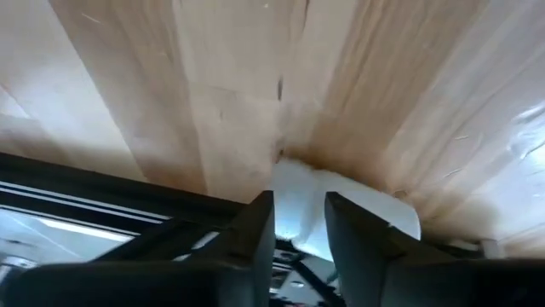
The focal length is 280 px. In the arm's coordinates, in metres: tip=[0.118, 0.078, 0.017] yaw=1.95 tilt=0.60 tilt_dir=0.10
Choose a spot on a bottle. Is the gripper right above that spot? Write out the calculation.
Bottle: at (294, 200)
Where the gripper would land: (314, 134)
Offset right in the picture ≈ -0.005 m
Offset up in the picture ≈ -0.021 m
Picture right, in the arm's axes = (cos(yaw), sin(yaw)) = (cos(1.95), sin(1.95)) = (-0.370, 0.929)
Picture up, in the arm's axes = (-sin(yaw), cos(yaw)) = (-0.929, -0.370)
Move = offset right · picture right + offset up · picture up = -0.005 · (-0.370, 0.929) + (-0.021) · (-0.929, -0.370) = (0.021, 0.003) m
New position = tip + move = (0.118, 0.078) + (0.021, 0.003) = (0.139, 0.081) m
Length of the move = √(0.021² + 0.003²) = 0.021 m
Lined up (within 0.02 m)? 0.021 ≥ 0.02, so no
